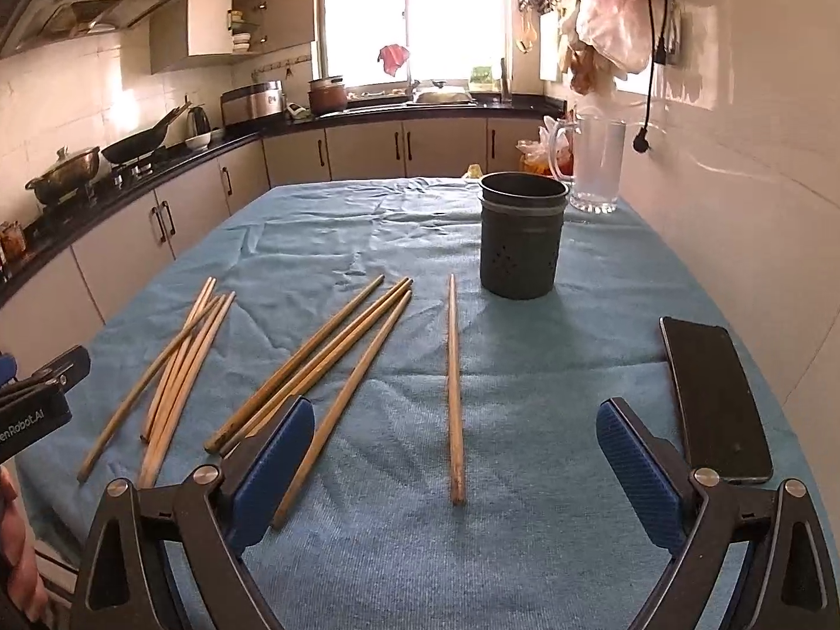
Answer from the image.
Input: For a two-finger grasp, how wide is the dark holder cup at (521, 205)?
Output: 7.0 cm
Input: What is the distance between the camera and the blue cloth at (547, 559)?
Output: 14.0 cm
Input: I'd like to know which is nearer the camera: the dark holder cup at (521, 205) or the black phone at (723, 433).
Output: the black phone
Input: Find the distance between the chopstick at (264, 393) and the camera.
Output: 22.5 cm
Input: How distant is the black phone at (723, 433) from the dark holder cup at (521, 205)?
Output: 23.2 cm
